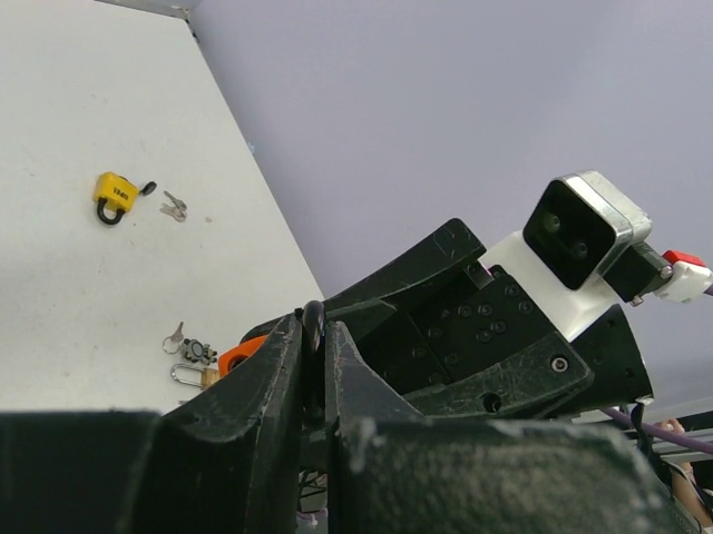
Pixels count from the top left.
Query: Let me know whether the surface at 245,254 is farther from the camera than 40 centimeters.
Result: Yes
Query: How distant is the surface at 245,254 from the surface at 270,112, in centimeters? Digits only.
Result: 30.4
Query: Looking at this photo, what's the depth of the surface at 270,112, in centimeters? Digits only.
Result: 91.8
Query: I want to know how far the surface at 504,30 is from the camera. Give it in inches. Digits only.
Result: 28.4
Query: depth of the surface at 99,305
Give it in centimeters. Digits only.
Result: 55.7
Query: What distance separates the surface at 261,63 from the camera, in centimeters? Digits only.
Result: 90.0
